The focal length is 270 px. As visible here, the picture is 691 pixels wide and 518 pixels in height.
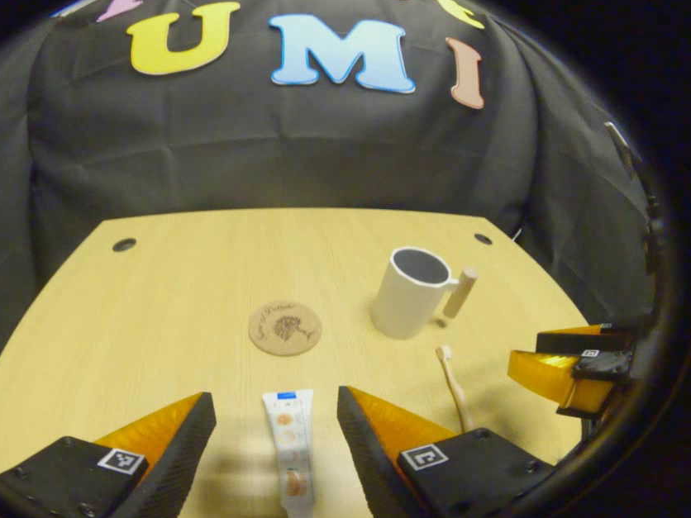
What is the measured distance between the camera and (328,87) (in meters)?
0.601

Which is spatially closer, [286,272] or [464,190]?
[286,272]

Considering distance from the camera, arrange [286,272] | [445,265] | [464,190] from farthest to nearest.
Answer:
[464,190], [286,272], [445,265]

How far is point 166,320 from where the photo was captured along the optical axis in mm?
294

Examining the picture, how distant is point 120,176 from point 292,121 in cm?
55.8

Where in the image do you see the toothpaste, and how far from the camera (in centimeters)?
(292,455), 18.2 centimeters

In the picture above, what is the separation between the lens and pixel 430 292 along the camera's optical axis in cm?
29.6

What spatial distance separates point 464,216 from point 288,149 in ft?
1.988

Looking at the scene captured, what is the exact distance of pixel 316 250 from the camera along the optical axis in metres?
0.517

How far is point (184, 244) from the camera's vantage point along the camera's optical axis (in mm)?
461

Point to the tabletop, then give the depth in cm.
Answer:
(141,319), 28.2 cm

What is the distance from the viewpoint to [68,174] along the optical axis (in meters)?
0.441

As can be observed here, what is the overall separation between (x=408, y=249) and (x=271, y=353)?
9.37 inches

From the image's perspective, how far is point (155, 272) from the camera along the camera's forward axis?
0.372m

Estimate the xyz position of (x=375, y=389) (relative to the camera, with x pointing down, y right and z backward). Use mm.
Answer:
(175, 46, -281)

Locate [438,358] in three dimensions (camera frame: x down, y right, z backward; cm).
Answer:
(15.3, 14.1, -33.4)

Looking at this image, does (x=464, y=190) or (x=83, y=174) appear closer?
(x=83, y=174)

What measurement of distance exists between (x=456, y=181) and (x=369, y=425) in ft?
3.000

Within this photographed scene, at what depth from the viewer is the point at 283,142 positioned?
0.660m
